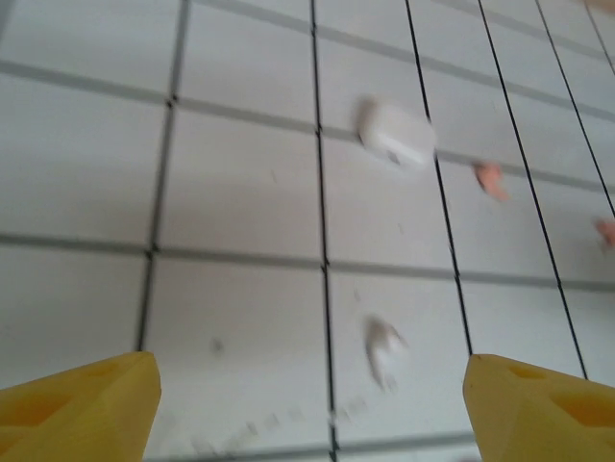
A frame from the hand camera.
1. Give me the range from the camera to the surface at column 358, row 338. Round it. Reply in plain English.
Its depth is about 22cm.
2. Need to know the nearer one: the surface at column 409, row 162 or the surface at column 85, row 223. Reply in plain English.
The surface at column 85, row 223, by the look of it.
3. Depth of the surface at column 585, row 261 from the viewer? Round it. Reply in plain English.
That's 32cm.
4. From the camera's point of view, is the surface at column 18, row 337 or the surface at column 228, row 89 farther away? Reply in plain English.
It's the surface at column 228, row 89.
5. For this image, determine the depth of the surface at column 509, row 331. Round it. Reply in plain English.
The camera is 26cm from the surface at column 509, row 331.
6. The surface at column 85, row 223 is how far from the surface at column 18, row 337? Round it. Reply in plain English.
Roughly 6cm in a straight line.
